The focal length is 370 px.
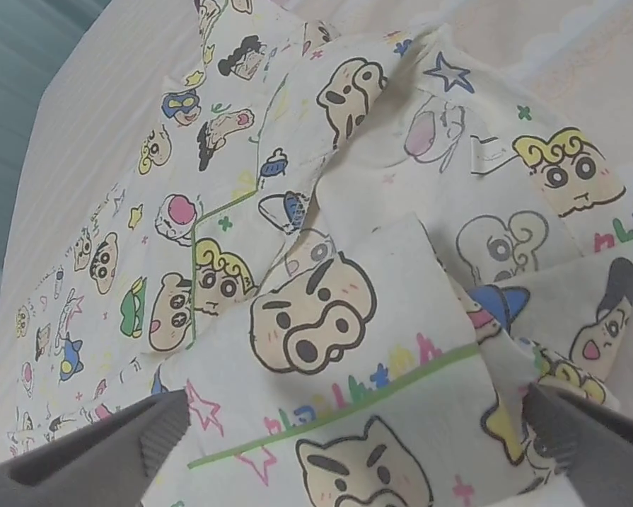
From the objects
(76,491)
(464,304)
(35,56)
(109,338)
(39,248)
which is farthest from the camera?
(35,56)

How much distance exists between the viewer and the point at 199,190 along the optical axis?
0.895 ft

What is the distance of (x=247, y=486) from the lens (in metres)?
0.142

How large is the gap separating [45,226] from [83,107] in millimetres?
246

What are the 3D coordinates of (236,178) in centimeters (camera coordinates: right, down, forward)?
(-5.6, -5.1, 25.0)

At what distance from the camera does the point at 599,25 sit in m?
0.130

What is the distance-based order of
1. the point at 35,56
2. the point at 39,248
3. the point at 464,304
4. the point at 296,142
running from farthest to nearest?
the point at 35,56
the point at 39,248
the point at 296,142
the point at 464,304

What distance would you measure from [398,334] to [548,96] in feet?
0.430

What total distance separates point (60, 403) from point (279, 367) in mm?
318

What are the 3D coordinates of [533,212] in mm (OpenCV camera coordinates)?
(85, -15, 129)

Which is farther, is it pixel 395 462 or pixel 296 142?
pixel 296 142

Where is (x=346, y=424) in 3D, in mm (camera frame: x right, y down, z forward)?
(9, 54, 111)

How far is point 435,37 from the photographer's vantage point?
0.512 feet

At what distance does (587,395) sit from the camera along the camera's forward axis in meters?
0.084

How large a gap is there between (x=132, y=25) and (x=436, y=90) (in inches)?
28.22

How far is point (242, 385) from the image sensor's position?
0.135 meters

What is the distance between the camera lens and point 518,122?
14.1cm

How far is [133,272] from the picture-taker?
0.961 ft

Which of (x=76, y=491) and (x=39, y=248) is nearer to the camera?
(x=76, y=491)

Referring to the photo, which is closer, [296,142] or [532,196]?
[532,196]

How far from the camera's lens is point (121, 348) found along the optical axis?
0.275m

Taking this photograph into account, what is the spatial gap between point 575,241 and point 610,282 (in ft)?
0.076

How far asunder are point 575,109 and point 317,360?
0.492 ft
